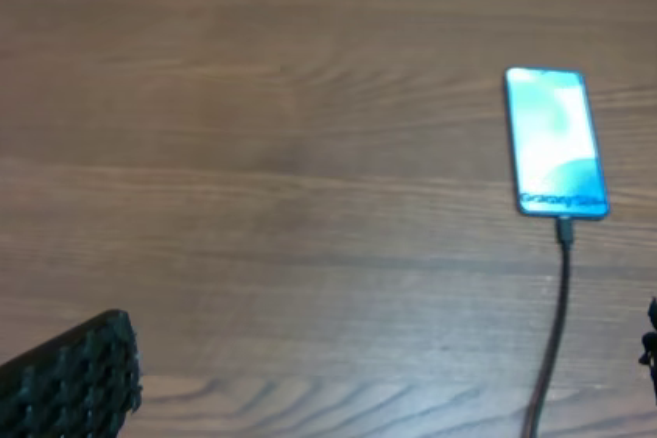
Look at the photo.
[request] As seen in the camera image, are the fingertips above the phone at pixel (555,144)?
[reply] no
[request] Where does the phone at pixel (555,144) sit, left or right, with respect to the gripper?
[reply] right
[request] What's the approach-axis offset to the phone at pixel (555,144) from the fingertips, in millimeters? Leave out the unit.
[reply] 340
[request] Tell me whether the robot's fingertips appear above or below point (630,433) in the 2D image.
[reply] above
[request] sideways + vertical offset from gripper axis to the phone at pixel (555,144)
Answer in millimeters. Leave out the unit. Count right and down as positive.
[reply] 155, 115
